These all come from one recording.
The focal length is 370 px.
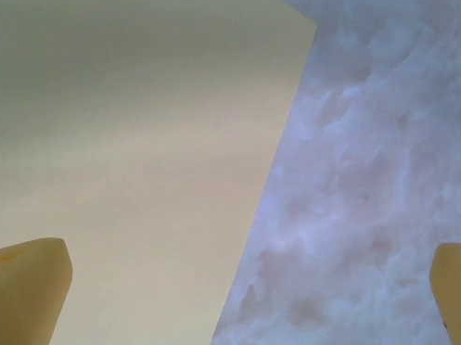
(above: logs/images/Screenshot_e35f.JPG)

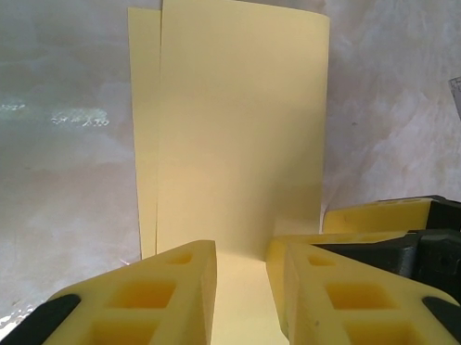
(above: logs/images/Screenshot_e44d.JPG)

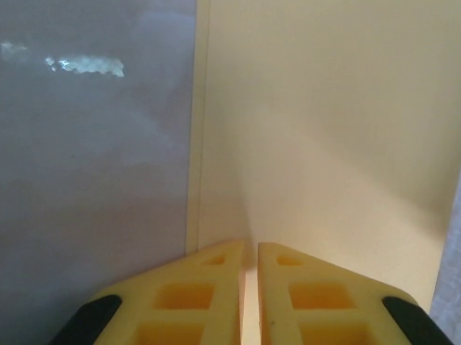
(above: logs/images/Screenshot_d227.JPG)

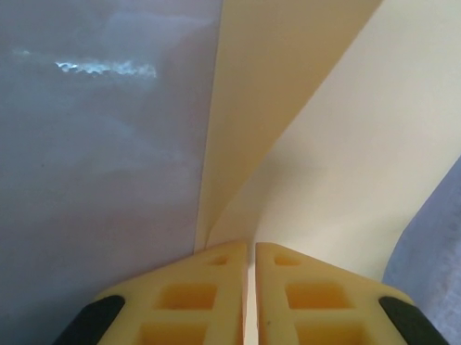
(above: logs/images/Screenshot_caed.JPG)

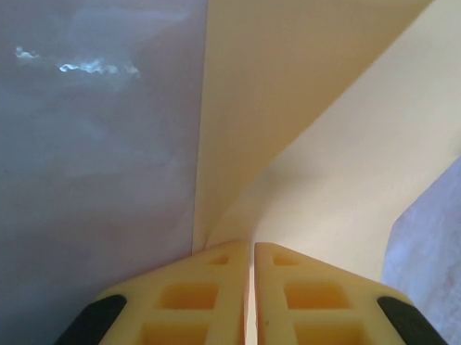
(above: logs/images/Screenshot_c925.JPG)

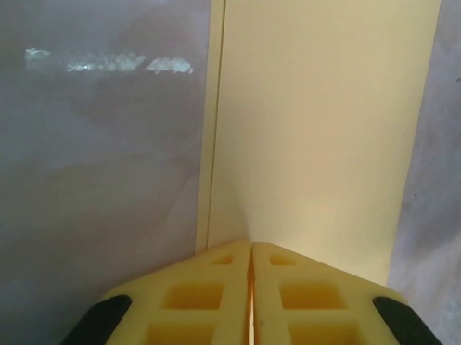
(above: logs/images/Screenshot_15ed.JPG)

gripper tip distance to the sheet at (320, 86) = 49mm
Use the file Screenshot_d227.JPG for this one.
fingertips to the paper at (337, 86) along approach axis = 30mm
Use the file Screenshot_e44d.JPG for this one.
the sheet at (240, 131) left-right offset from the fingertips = 5mm left
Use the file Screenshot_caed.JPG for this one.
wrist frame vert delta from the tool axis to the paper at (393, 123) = 15mm up
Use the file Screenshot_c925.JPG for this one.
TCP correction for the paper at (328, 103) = 22mm right, 32mm up
